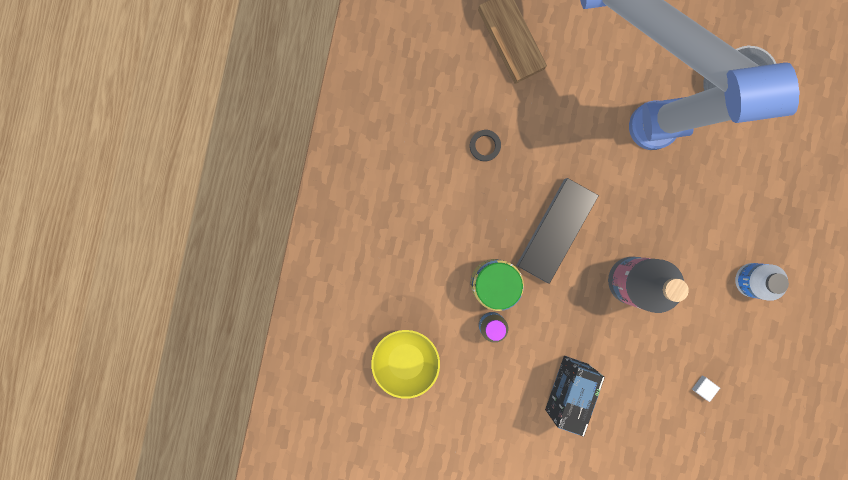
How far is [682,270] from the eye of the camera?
5.558ft

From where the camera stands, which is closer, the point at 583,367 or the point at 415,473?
the point at 583,367

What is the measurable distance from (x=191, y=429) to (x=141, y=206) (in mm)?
491

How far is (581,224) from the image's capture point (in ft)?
5.42

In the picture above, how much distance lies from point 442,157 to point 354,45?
22.5cm

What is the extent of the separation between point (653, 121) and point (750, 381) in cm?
45.8

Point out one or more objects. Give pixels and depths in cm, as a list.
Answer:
- block [557, 230]: 165.4 cm
- bottle [493, 327]: 159.6 cm

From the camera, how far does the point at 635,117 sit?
5.443ft

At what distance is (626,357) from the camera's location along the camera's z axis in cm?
169.5

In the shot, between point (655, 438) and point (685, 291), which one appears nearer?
point (685, 291)

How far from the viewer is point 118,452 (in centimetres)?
230.2

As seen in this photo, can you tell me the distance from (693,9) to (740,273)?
423mm

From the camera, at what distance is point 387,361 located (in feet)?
5.54

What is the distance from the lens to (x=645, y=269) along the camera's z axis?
4.898 ft

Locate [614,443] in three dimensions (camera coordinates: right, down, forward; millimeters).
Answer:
(302, 322, 1695)

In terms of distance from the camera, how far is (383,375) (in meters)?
1.68

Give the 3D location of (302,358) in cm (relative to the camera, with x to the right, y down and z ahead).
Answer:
(-19.2, 18.8, 169.5)

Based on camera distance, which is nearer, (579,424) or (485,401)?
(579,424)
